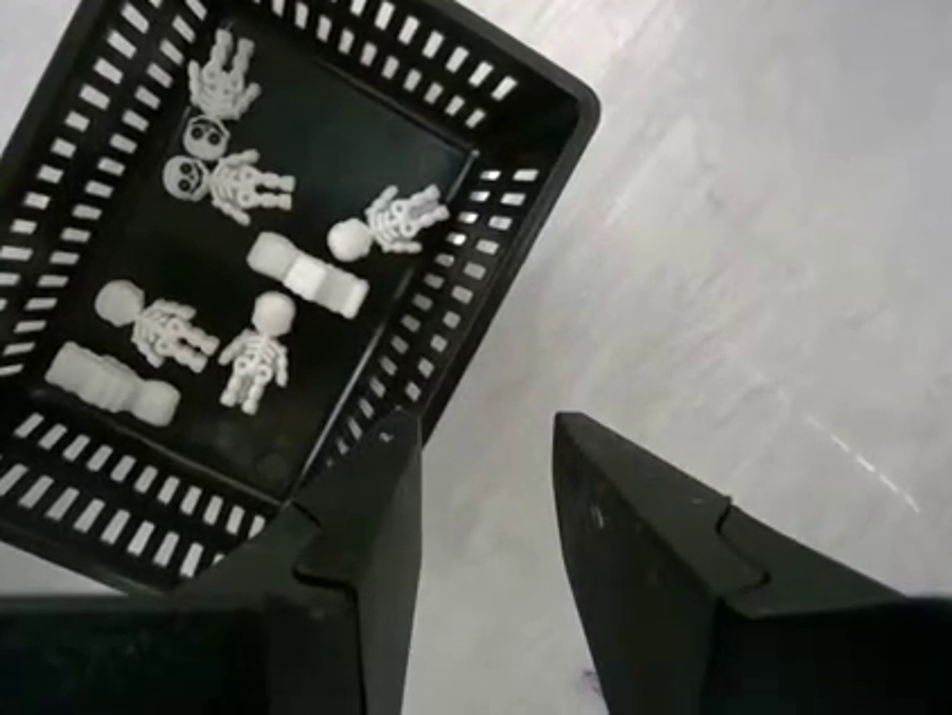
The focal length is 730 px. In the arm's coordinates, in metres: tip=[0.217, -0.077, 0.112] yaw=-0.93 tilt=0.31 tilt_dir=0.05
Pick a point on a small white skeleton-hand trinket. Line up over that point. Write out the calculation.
Small white skeleton-hand trinket: at (253, 352)
Going straight down, the gripper lands at: (408, 360)
Gap right in the image ≈ -0.041 m
Gap up in the image ≈ 0.000 m
Image right, in the arm's axes = (cos(yaw), sin(yaw)) = (cos(-0.93), sin(-0.93)) = (0.598, -0.802)
Image up, in the arm's axes = (-sin(yaw), cos(yaw)) = (0.802, 0.598)
Move = gap right × image right + gap up × image up = -0.041 × (0.598, -0.802) + 0.000 × (0.802, 0.598) = (-0.025, 0.033) m
Target = tip + move = (0.217, -0.077) + (-0.025, 0.033) = (0.192, -0.044) m
Distance to move = √((-0.025)² + 0.033²) = 0.041 m
Lined up before the move (within 0.02 m)? 0.041 ≥ 0.02, so no
